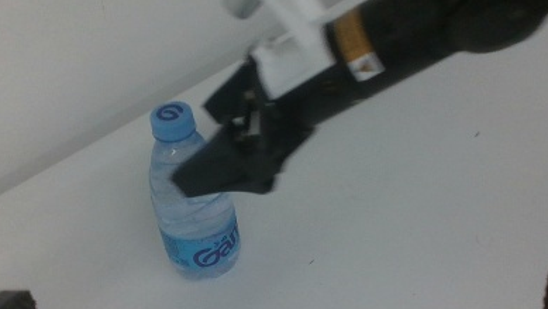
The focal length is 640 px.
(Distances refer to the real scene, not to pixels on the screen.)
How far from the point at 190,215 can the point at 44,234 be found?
0.193m

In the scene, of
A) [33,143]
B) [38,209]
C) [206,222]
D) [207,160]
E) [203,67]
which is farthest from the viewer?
[203,67]

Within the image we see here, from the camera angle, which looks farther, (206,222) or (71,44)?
(71,44)

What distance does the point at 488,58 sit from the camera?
73.2 centimetres

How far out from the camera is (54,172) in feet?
2.197

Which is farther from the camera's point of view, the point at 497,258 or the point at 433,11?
the point at 497,258

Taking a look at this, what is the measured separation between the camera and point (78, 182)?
0.655 meters

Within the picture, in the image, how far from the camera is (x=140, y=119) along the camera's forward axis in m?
0.723

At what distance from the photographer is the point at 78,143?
29.34 inches

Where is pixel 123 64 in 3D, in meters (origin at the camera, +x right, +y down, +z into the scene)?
(-0.173, -0.103, 0.733)

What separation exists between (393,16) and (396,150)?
0.279 m

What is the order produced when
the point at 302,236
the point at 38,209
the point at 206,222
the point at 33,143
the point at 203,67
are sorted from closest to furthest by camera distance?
the point at 206,222, the point at 302,236, the point at 38,209, the point at 33,143, the point at 203,67

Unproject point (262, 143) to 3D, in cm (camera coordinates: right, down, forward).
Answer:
(-0.7, -0.7, 41.8)

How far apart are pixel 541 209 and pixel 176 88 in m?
0.449

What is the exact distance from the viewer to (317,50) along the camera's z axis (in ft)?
1.314

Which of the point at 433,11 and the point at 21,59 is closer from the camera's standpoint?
the point at 433,11

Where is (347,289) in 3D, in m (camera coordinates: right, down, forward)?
(0.061, 0.112, 0.526)

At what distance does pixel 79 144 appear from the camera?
2.451ft

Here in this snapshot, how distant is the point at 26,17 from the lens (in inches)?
24.92

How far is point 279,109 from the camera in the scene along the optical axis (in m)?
0.431

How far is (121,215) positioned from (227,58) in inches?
11.66

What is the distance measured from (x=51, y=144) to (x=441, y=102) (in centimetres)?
43.5

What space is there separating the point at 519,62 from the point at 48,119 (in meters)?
0.526
